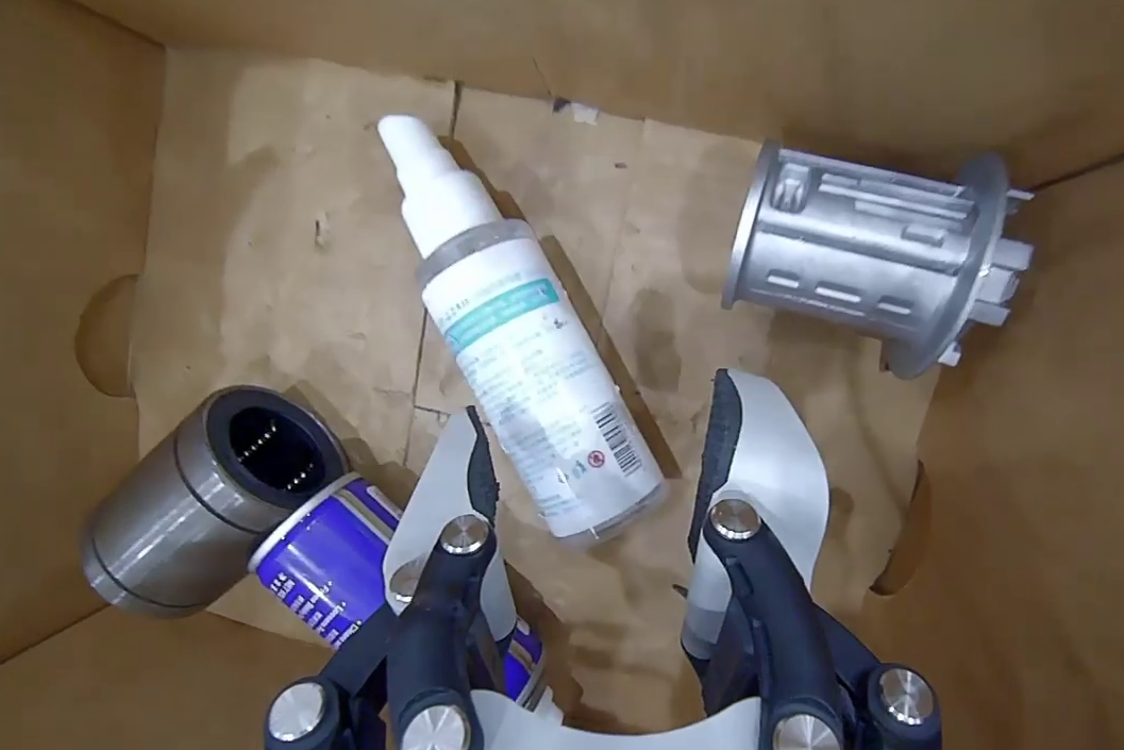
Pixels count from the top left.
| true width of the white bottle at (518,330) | 37 mm |
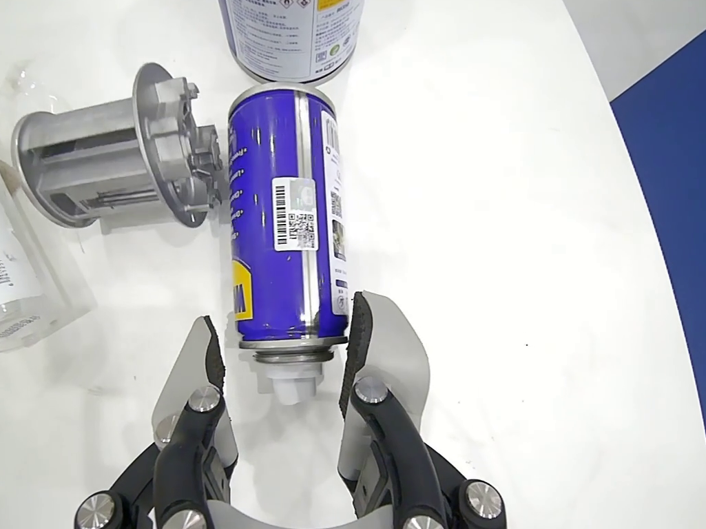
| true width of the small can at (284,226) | 40 mm |
